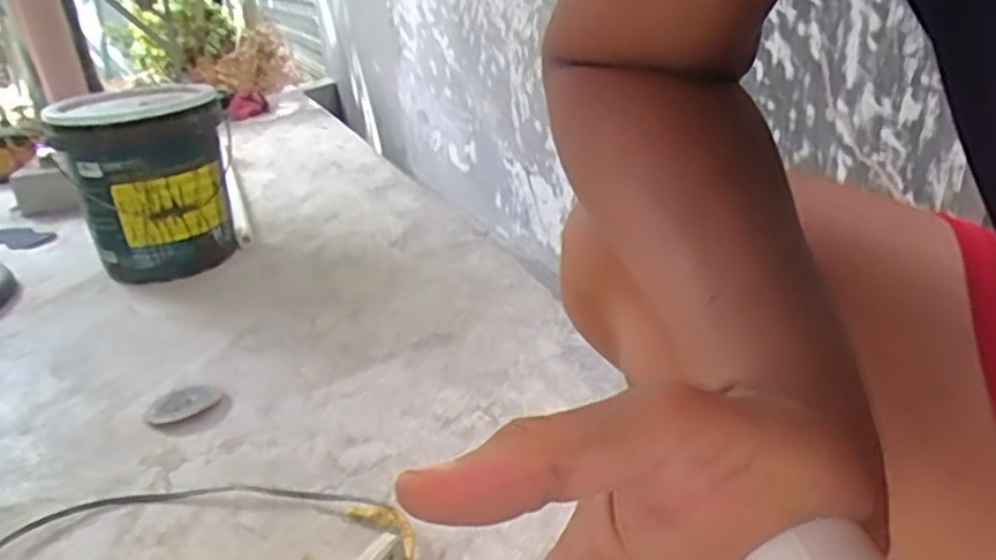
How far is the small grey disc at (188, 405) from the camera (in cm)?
106.8
